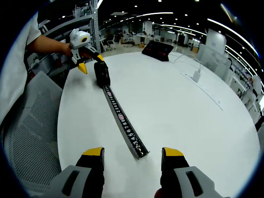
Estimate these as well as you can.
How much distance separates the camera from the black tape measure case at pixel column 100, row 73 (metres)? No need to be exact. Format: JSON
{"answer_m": 0.27}
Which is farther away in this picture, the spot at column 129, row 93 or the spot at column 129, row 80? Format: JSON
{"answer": "spot at column 129, row 80"}
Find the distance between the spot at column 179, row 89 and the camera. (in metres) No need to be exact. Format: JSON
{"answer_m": 0.28}
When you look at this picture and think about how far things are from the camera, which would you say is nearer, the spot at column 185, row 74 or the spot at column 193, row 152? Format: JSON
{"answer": "spot at column 193, row 152"}
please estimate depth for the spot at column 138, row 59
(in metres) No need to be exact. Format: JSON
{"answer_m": 0.48}
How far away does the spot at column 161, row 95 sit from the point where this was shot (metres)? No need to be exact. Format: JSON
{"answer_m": 0.26}
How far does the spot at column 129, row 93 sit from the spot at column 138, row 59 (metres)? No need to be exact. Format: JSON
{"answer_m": 0.33}
